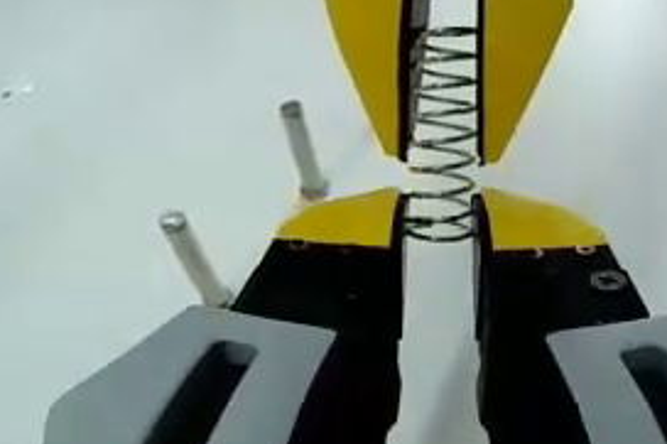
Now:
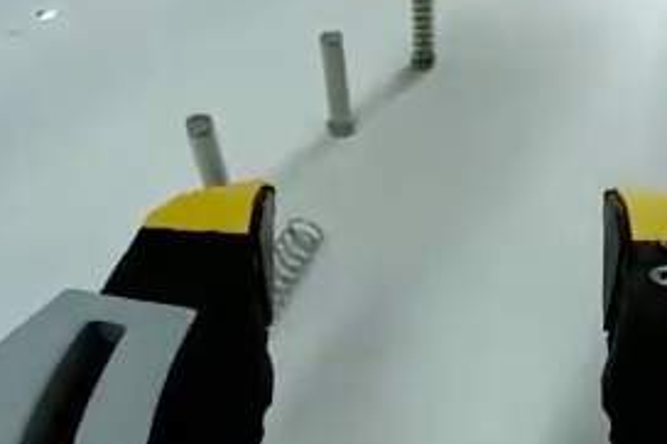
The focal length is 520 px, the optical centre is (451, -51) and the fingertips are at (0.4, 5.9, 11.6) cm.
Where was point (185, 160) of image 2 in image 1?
[168, 253]
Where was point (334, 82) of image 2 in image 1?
[300, 150]
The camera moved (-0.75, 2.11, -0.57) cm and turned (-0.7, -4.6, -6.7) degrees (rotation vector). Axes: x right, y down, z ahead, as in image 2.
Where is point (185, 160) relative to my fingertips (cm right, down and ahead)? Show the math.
Same point in image 1: (168, 253)
Lens distortion: too large to triangulate
Estimated depth ~ 23.1 cm
Right of the camera ~ -14.0 cm
Down from the camera ~ 11.1 cm
Offset = (right, down, depth) - fingertips = (-14.0, 11.1, 23.1) - (0.4, 5.9, 11.6) = (-14.4, 5.2, 11.5) cm
Between the fingers? no
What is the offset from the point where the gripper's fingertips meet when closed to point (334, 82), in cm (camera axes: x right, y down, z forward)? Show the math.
Same point in image 1: (300, 150)
Lens distortion: too large to triangulate
Estimated depth ~ 25.4 cm
Right of the camera ~ -5.9 cm
Down from the camera ~ 6.8 cm
Offset = (right, down, depth) - fingertips = (-5.9, 6.8, 25.4) - (0.4, 5.9, 11.6) = (-6.3, 0.9, 13.8) cm
Between the fingers? no
